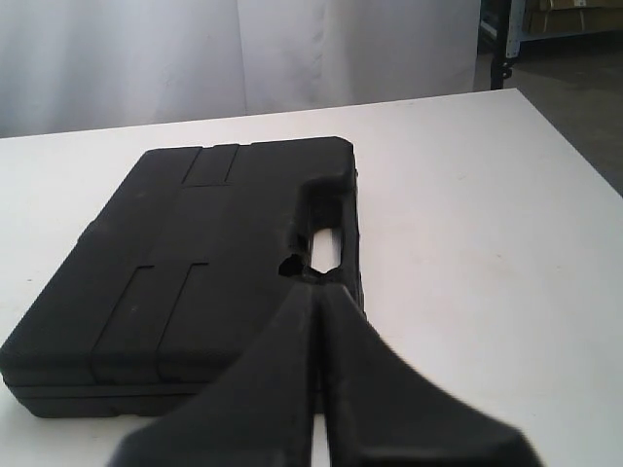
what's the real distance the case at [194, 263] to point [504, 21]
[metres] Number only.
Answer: 0.758
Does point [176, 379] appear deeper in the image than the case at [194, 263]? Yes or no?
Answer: No.
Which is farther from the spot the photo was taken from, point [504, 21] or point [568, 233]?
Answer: point [504, 21]
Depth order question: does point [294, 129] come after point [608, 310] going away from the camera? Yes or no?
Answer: Yes.
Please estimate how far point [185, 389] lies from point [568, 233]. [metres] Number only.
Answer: 0.327
